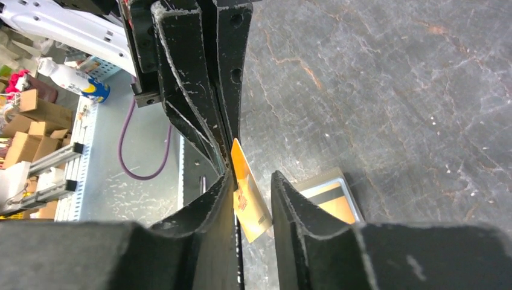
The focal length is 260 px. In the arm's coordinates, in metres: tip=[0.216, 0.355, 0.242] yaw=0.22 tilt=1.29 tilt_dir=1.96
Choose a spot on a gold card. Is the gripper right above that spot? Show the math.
Gold card: pixel (251, 209)
Spot straight below the gripper: (340, 213)
Gap right in the picture ≈ -0.018 m
Gap up in the picture ≈ -0.015 m
Picture right, in the arm's axes = (cos(yaw), sin(yaw)) = (cos(0.22), sin(0.22)) = (0.976, 0.218)
Picture up, in the arm's axes = (-sin(yaw), cos(yaw)) = (-0.218, 0.976)
Move = gap right * picture right + gap up * picture up = -0.018 * (0.976, 0.218) + (-0.015) * (-0.218, 0.976) = (-0.014, -0.019) m
Target = tip + move = (0.216, 0.355) + (-0.014, -0.019) = (0.202, 0.336) m
Distance to move = sqrt((-0.014)^2 + (-0.019)^2) = 0.024 m
Lined up (within 0.02 m)? 0.024 >= 0.02, so no
